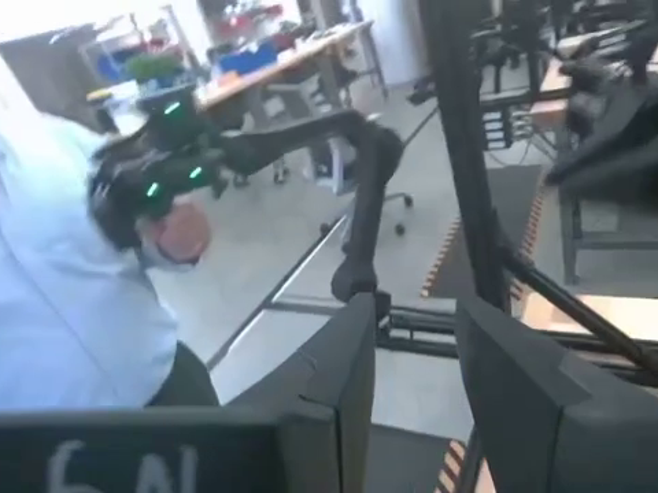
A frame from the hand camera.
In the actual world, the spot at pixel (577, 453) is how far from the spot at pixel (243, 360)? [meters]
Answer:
2.60 m
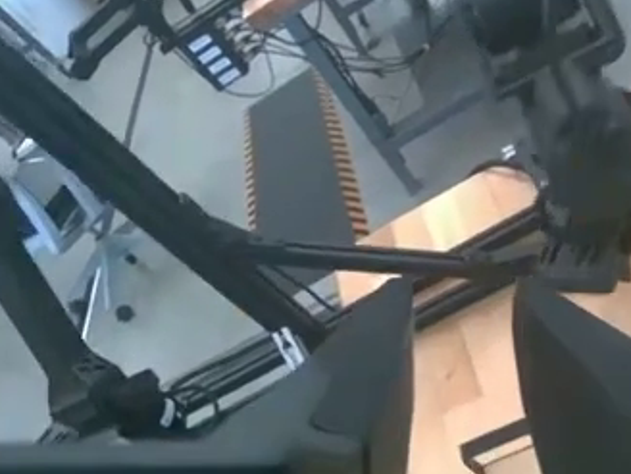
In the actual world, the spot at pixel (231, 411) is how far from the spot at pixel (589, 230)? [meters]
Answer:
0.55 m
